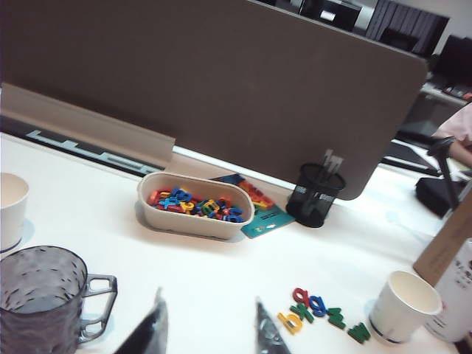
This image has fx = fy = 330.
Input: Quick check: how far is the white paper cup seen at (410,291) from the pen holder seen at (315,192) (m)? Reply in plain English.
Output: The distance separating the white paper cup seen at (410,291) and the pen holder seen at (315,192) is roughly 0.229 meters.
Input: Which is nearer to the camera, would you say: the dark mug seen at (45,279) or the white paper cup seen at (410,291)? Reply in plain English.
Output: Of the white paper cup seen at (410,291) and the dark mug seen at (45,279), the one nearer the lens is the dark mug.
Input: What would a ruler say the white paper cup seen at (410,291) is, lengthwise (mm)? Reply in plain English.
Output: A ruler laid along the white paper cup seen at (410,291) would read about 97 millimeters.
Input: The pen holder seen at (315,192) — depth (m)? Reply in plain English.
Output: The pen holder seen at (315,192) has a depth from the camera of 0.629 meters.
